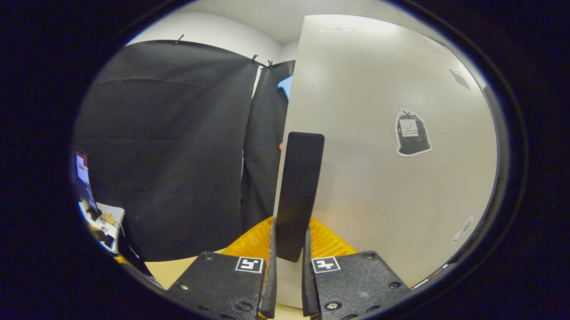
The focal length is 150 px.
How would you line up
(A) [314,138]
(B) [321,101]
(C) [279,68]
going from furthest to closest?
1. (C) [279,68]
2. (B) [321,101]
3. (A) [314,138]

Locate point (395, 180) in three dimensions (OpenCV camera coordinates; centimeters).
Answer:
(12.6, 2.5, 13.1)

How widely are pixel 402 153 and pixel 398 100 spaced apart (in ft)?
0.248

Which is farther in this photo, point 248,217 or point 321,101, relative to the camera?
point 248,217

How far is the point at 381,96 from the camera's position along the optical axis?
5.35 inches

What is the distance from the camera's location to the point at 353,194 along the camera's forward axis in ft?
0.499

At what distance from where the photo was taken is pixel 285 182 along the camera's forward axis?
4.91 inches

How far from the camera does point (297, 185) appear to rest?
121 mm

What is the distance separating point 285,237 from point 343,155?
4.67 inches

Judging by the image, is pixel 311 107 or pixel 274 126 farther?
pixel 274 126

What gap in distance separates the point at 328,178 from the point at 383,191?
0.070 meters

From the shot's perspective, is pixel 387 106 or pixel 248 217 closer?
pixel 387 106

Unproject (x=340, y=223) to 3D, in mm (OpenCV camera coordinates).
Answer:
(69, 90, 159)

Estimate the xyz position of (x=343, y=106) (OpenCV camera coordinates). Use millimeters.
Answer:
(72, -76, 160)

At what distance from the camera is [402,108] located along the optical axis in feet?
0.411

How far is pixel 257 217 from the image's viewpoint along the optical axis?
0.526m

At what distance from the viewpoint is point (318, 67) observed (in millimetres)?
178

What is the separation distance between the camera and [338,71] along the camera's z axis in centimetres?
16.1

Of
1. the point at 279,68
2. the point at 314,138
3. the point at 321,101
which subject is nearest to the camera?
the point at 314,138

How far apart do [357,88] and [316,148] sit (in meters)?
0.120

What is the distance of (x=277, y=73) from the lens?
0.499 m

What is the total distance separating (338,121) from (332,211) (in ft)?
0.410

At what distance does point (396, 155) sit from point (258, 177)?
46.0 cm
